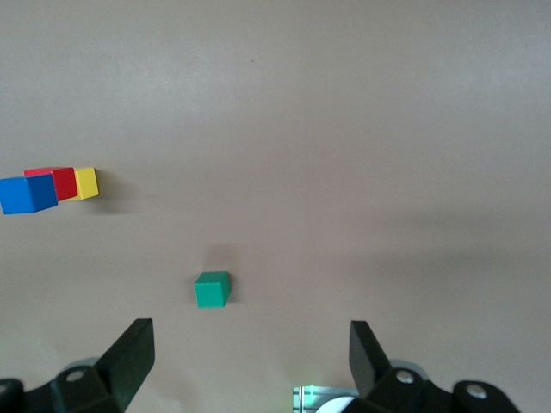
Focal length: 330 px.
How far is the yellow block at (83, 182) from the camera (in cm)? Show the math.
True size ≈ 5.3 cm
Edges: (83, 168), (83, 199)
Apparent size = 199 − 168 = 31 px
Distance from the camera = focal length × true size / apparent size = 330 × 5.3 / 31 = 56.4 cm
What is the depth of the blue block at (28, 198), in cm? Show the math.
True size ≈ 4.8 cm
Edges: (27, 177), (29, 212)
Apparent size = √((29 − 27)² + (212 − 177)²) = 35 px
Distance from the camera = focal length × true size / apparent size = 330 × 4.8 / 35 = 45.3 cm
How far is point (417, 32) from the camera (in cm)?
51.2
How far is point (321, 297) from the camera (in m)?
0.629
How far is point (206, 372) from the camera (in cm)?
68.7
